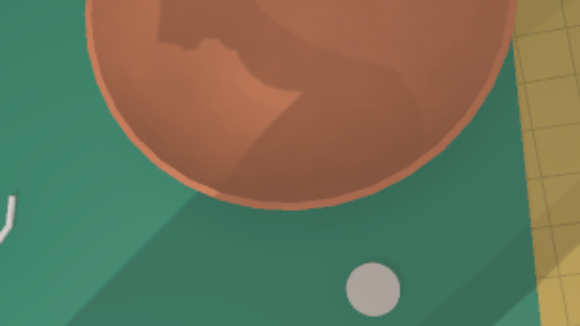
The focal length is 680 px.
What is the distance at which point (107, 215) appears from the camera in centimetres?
32.8

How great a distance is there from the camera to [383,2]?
1.060 ft

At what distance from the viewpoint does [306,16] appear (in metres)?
0.327

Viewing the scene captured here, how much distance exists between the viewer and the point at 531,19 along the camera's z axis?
321 mm

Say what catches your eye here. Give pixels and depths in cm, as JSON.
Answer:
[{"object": "coin", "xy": [372, 289], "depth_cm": 30.9}, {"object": "bowl", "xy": [300, 12], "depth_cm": 32.7}]

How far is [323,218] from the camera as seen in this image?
31.8 cm

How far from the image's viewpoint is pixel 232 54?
1.076 feet

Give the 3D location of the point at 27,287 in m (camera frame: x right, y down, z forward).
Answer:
(-0.131, 0.062, 0.328)

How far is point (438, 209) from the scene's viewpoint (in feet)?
1.027

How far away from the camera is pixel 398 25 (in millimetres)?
320
